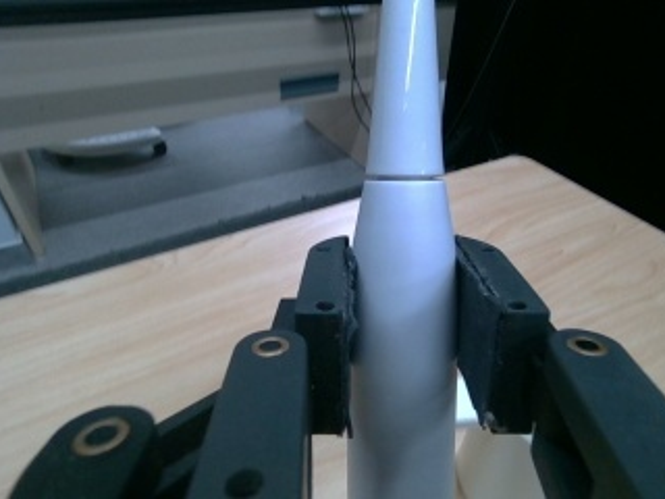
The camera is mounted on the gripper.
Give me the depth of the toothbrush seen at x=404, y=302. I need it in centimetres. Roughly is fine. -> 9 centimetres
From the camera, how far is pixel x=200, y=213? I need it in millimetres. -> 1541 millimetres
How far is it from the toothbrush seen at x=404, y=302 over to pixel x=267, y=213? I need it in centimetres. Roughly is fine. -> 148 centimetres
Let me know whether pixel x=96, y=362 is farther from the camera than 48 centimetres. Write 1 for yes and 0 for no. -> 0
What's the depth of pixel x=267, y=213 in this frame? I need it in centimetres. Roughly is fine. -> 155 centimetres
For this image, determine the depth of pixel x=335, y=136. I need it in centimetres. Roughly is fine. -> 196 centimetres
